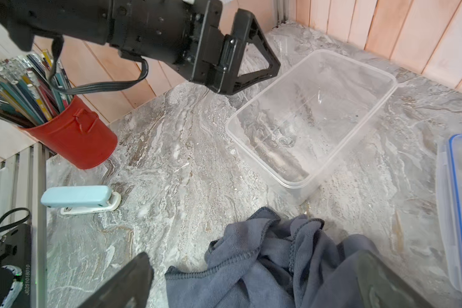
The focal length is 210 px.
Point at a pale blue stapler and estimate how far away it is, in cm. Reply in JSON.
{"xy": [77, 196], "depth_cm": 33.2}
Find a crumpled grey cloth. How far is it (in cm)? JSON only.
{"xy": [260, 284], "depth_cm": 21.6}
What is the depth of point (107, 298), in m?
0.069
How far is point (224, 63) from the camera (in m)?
0.193
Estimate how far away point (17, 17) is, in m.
0.121
